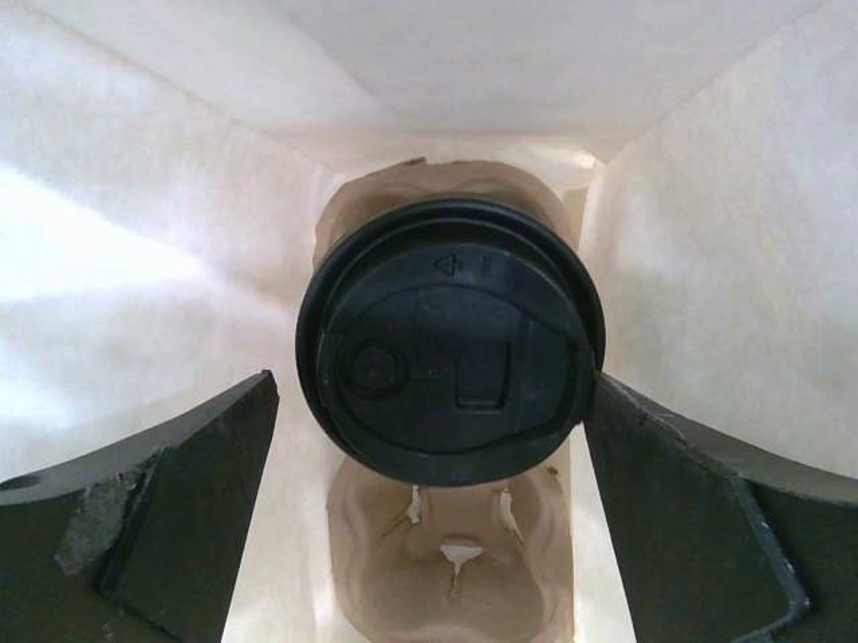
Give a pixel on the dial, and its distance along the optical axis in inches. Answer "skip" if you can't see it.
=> skip
